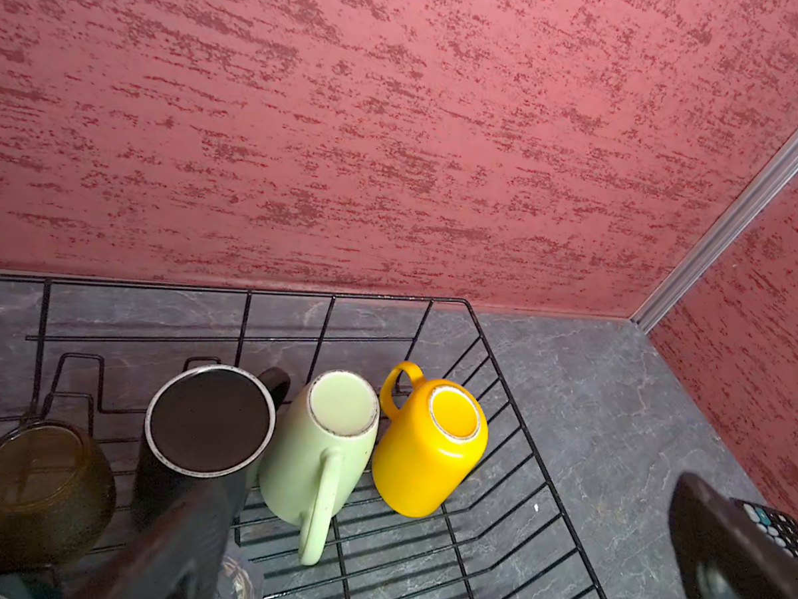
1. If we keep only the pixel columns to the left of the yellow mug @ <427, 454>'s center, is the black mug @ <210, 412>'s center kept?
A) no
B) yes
B
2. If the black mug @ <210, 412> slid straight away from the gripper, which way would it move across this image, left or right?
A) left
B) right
A
